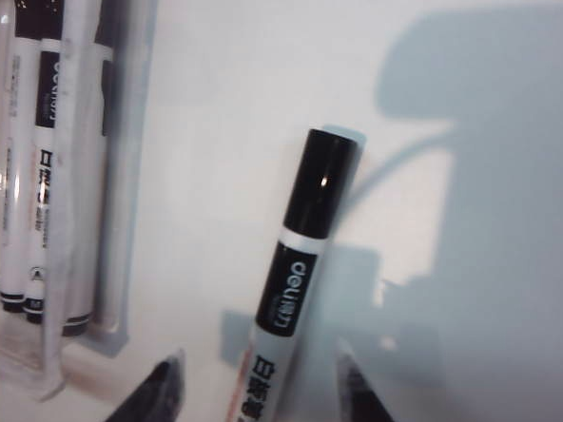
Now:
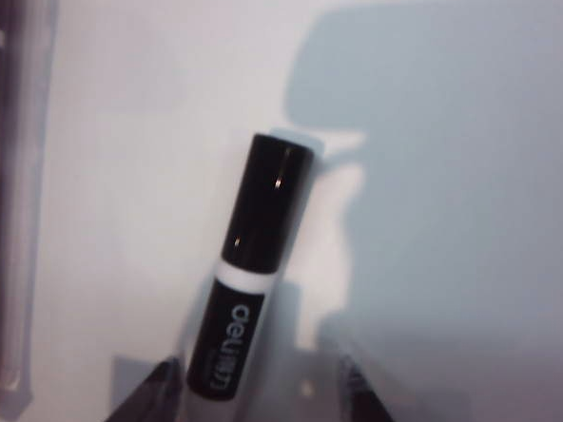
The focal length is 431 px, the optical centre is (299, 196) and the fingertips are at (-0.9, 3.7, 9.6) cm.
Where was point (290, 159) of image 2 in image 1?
[338, 149]
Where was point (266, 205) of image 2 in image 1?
[318, 185]
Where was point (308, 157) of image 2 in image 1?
[352, 148]
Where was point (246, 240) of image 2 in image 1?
[303, 212]
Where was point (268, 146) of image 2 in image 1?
[320, 139]
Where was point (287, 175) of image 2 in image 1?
[335, 162]
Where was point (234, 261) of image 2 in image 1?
[293, 228]
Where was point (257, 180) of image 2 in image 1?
[311, 165]
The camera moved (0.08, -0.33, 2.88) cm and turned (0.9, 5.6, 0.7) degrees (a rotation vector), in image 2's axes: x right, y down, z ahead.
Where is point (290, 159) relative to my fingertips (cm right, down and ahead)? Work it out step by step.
Same point in image 1: (338, 149)
Lens distortion: small
Without the rotation = (338, 149) rotated by (-0.9, -5.6, -0.7) degrees = (295, 156)
Parallax in x = 295 − 290 = 5 px, too small to triangulate
Estimated depth ≈ 9.6 cm
Right of the camera = (x − centre x) × depth ÷ focal length = (290 − 299) × 9.6 ÷ 431 = -0.2 cm
Down from the camera = (y − centre y) × depth ÷ focal length = (159 − 196) × 9.6 ÷ 431 = -0.8 cm
From the fingertips = (right, down, depth) − fingertips = (-0.2, -0.8, 9.6) − (-0.9, 3.7, 9.6) = (0.7, -4.5, 0.0) cm
Between the fingers? no
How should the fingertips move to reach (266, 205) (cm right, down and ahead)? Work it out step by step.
Same point in image 1: (318, 185)
Lens distortion: small
Without the rotation = (318, 185) rotated by (-0.9, -5.6, -0.7) degrees = (276, 192)
Parallax in y = 192 − 205 = -13 px
Pixels from centre = 192 − 196 = -4 px
Depth = (focal length × move down − pixels from centre × move ahead) ÷ parallax = (431 × (-0.33) − (-4) × 2.88) ÷ (-13) = (-142.23 − (-11.52)) ÷ (-13) = -130.71 ÷ (-13) = 10.1 cm
Right of the camera = (x − centre x) × depth ÷ focal length = (266 − 299) × 10.1 ÷ 431 = -0.8 cm
Down from the camera = (y − centre y) × depth ÷ focal length = (205 − 196) × 10.1 ÷ 431 = 0.2 cm
From the fingertips = (right, down, depth) − fingertips = (-0.8, 0.2, 10.1) − (-0.9, 3.7, 9.6) = (0.1, -3.5, 0.5) cm
Between the fingers? no
